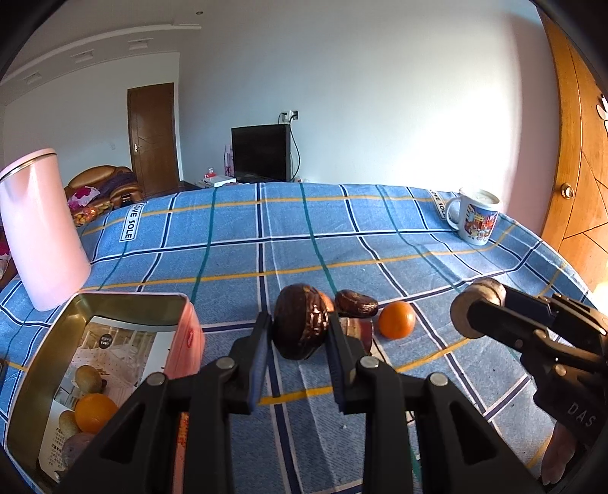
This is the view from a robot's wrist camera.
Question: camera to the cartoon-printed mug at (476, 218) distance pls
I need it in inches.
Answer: around 13.2 in

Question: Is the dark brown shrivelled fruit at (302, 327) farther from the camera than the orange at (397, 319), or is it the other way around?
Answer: the orange

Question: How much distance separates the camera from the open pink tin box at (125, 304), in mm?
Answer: around 172 mm

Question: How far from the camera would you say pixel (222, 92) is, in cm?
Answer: around 201.4 cm

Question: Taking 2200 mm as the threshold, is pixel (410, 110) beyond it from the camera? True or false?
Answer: false

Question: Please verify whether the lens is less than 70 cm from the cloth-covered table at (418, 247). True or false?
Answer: true

